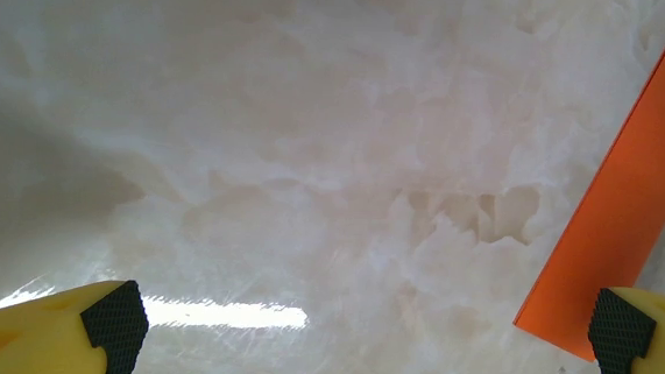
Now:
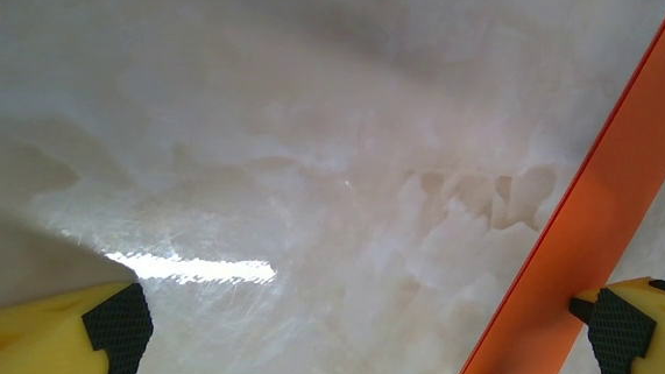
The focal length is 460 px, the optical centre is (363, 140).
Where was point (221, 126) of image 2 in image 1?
[244, 155]
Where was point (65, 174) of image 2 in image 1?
[135, 191]
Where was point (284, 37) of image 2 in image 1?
[289, 89]
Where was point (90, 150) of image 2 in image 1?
[152, 174]
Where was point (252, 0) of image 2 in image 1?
[263, 64]
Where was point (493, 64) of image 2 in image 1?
[464, 100]
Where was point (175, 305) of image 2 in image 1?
[211, 295]
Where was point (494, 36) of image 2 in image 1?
[463, 78]
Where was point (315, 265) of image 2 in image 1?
[321, 267]
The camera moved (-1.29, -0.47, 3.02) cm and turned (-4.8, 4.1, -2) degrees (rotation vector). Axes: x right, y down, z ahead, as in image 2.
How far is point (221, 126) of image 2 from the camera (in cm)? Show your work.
Same point in image 1: (244, 155)
Lens distortion: small
With the camera's turn undone = (244, 155) rotated by (4.8, -4.1, 2) degrees = (208, 111)
Disparity in y = 111 - 126 = -15 px
Pixels from centre = 111 - 140 = -29 px
Depth = (focal length · move down - pixels from centre · move ahead) / disparity = (460 · (-0.47) - (-29) · 3.02) / (-15) = (-216.2 - (-87.58)) / (-15) = -128.62 / (-15) = 8.6 cm
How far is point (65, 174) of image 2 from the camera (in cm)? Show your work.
Same point in image 1: (135, 191)
Lens distortion: small
With the camera's turn undone = (135, 191) rotated by (4.8, -4.1, 2) degrees = (93, 145)
Disparity in y = 145 - 174 = -29 px
Pixels from centre = 145 - 140 = 5 px
Depth = (focal length · move down - pixels from centre · move ahead) / disparity = (460 · (-0.47) - 5 · 3.02) / (-29) = (-216.2 - 15.1) / (-29) = -231.3 / (-29) = 8.0 cm
